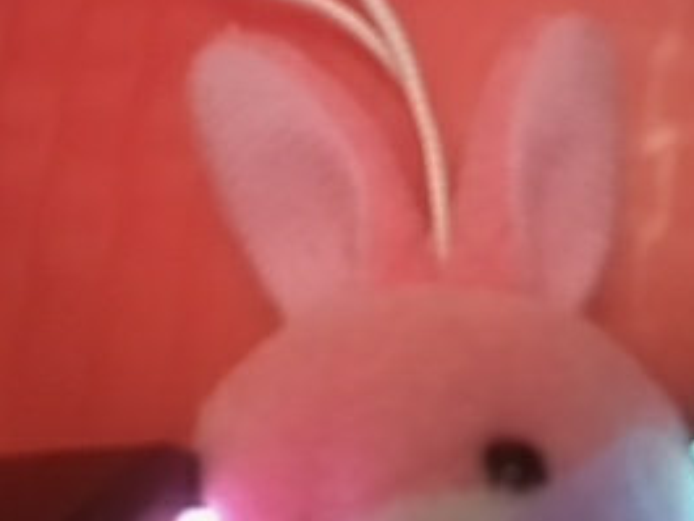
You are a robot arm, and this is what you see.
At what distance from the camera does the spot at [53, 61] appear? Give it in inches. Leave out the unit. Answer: 3
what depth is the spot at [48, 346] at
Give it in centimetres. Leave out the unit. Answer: 8
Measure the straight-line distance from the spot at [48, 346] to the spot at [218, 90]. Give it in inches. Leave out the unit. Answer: 1
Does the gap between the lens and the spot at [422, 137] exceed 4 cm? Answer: Yes
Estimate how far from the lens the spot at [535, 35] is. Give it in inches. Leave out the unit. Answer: 3
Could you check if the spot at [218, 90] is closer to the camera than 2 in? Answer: No
